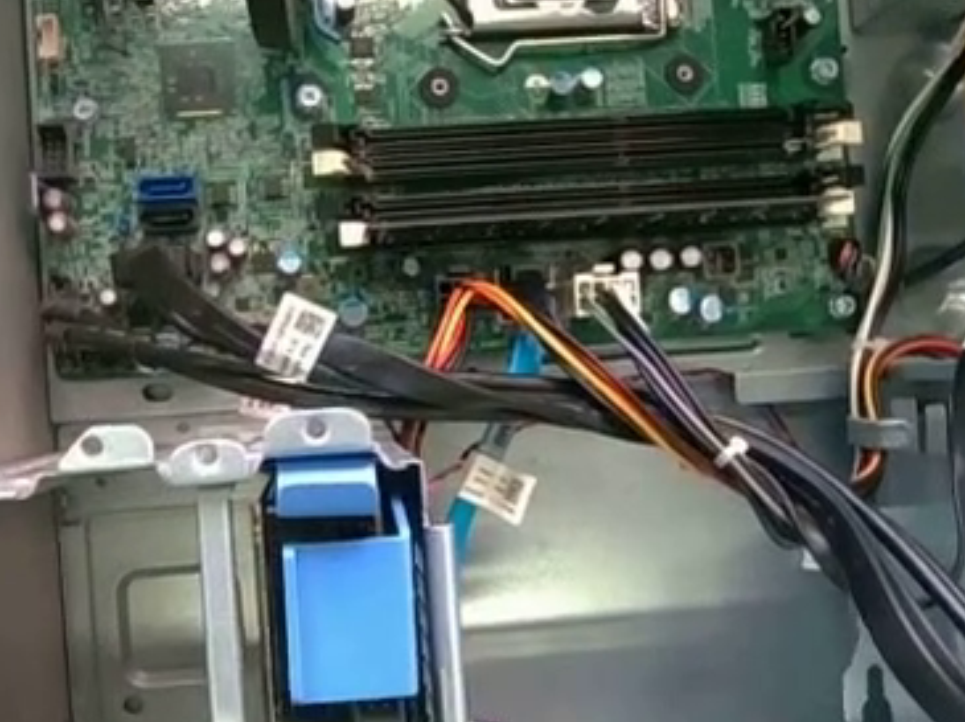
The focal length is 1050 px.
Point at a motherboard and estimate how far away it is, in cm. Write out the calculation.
Location: (403, 17)
Edges: (33, 44), (839, 44)
Apparent span = 839 - 33 = 806 px
Real span ≈ 24.2 cm
Depth = focal length · real span / apparent span = 1050 · 24.2 / 806 = 31.5 cm
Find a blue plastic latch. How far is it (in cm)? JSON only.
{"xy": [350, 591], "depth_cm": 17.0}
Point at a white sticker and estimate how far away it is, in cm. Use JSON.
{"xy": [297, 334], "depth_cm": 23.9}
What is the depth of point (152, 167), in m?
0.31
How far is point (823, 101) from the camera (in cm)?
31.2
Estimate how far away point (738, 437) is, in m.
0.26
